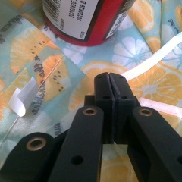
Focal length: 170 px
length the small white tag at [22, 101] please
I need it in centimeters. 2.0 cm
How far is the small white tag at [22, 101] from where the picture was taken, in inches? 3.2 in
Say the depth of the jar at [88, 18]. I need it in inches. 4.0 in
